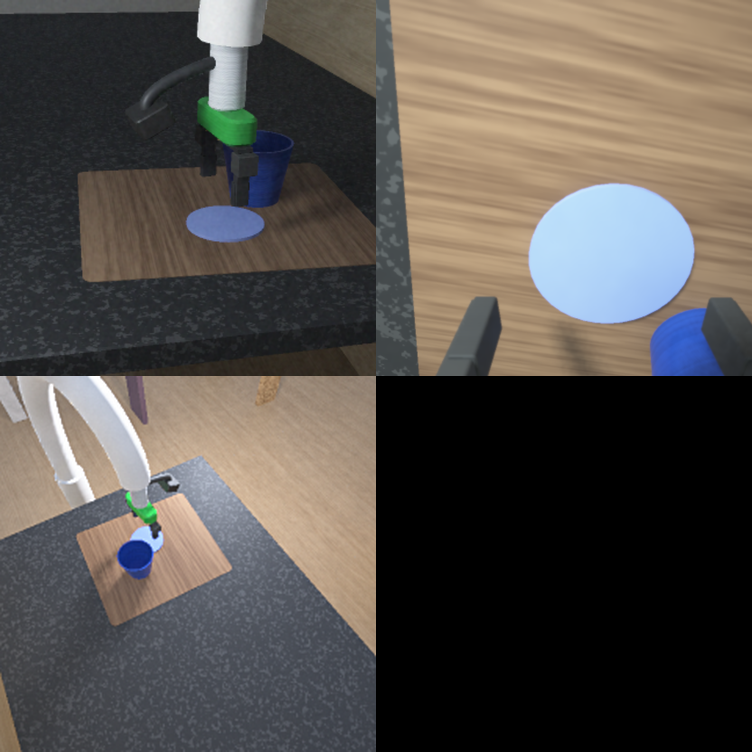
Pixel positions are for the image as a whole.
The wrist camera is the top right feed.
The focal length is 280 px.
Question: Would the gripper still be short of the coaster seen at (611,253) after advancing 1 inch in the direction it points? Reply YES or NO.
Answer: YES.

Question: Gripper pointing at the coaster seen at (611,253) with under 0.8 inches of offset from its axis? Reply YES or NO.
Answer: YES.

